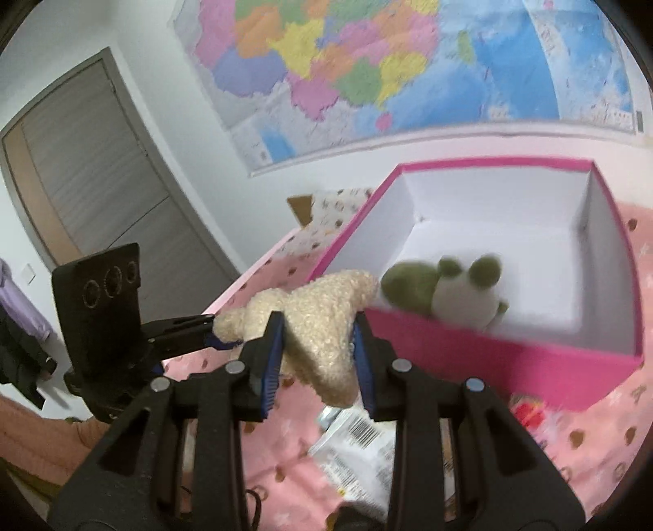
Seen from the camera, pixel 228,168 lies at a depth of 32.6 inches.
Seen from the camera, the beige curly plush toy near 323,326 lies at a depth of 4.3 inches.
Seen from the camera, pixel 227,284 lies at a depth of 59.7 inches.
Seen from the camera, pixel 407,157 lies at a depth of 14.5 inches.
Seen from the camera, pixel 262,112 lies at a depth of 20.4 inches.
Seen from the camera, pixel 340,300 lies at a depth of 4.6 inches.
